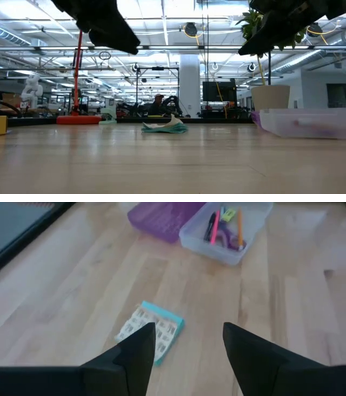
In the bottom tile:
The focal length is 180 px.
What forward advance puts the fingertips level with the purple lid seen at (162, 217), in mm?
354 mm

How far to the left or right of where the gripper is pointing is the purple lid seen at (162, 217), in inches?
left 1.6 in

